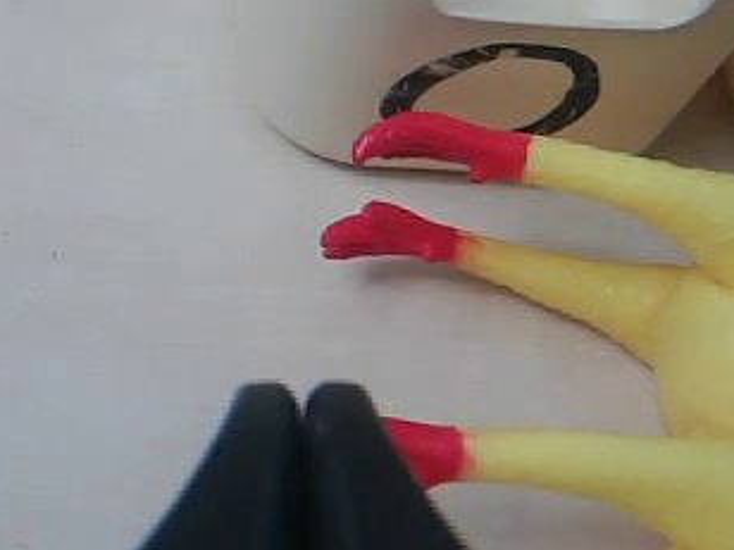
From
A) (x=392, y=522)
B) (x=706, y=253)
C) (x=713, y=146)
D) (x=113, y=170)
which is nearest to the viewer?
(x=392, y=522)

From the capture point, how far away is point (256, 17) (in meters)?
0.36

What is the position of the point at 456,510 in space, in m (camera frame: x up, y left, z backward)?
(-0.067, -0.025, -0.349)

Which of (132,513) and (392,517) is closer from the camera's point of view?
(392,517)

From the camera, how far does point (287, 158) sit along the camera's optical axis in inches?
15.53

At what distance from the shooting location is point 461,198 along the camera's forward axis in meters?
0.40

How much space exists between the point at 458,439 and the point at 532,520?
8.8cm

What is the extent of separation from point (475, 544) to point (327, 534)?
26.2 cm

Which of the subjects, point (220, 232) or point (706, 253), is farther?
point (220, 232)

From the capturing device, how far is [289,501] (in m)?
0.10

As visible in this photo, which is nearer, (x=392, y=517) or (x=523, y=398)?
(x=392, y=517)

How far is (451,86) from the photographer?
350 millimetres

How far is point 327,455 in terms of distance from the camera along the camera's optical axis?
3.96 inches

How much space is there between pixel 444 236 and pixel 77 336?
115 millimetres

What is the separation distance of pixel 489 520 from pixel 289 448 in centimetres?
25.7

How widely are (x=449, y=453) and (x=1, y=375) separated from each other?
0.14 m

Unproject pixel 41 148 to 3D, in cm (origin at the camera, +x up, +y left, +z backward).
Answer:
(4.1, 10.6, -37.5)

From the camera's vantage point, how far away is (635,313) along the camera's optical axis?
1.170 feet

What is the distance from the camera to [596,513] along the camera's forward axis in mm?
357

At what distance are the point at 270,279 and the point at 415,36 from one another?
9.4 cm

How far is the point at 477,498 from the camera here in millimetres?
352

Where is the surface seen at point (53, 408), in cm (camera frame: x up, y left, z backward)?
(-3.8, 9.0, -33.6)

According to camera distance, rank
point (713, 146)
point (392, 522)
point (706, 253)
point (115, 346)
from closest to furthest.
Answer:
point (392, 522) → point (706, 253) → point (115, 346) → point (713, 146)
